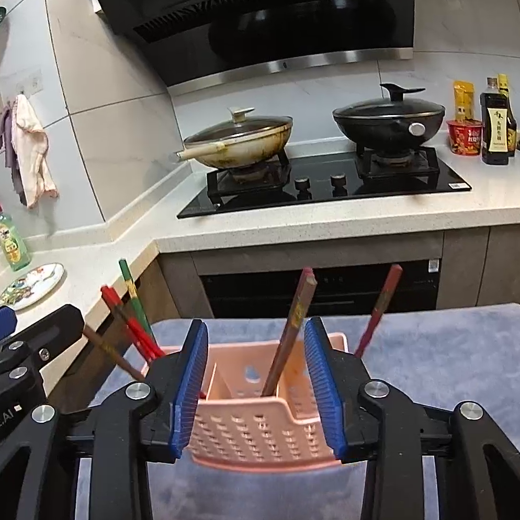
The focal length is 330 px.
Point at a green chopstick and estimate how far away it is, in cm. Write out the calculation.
Location: (124, 267)
Opposite edges: (120, 259), (147, 333)
Size in pixels = sqrt((147 - 120)^2 + (333 - 259)^2) = 79 px
Real size ≈ 7.5 cm
Depth = focal length * real size / size in pixels = 330 * 7.5 / 79 = 31.3 cm
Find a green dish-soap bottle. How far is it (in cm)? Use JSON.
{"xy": [13, 248], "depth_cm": 78.0}
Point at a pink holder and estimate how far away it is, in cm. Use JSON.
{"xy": [249, 432], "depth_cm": 25.3}
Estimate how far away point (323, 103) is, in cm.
106.9
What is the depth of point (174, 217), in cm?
87.0
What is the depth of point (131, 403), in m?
0.07
